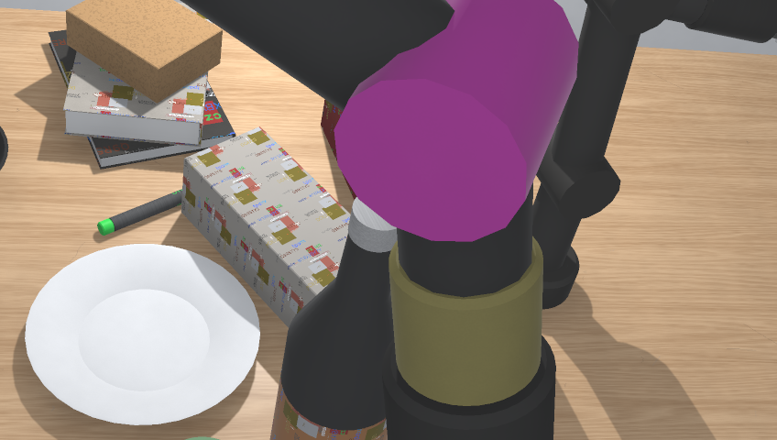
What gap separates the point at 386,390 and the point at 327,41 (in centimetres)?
17.0

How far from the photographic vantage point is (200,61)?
1.049 meters

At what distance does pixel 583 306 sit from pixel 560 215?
0.373 feet

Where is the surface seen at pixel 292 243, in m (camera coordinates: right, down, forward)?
(-0.075, 0.018, 0.907)

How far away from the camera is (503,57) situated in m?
0.387

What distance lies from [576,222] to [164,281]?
338 mm

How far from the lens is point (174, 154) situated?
1.047 metres

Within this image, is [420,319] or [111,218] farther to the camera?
[111,218]

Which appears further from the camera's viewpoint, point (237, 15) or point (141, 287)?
point (141, 287)

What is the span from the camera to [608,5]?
75.7cm

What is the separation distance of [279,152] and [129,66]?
0.165 m

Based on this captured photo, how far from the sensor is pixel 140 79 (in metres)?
1.022

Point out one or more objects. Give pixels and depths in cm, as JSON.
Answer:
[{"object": "box", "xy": [145, 42], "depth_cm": 102.1}]

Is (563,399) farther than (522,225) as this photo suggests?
Yes

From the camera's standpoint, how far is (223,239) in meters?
0.958

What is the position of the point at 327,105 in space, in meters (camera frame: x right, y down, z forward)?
(-0.057, -0.107, 1.081)

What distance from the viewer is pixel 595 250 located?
41.41 inches

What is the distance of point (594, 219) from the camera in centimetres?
108.1
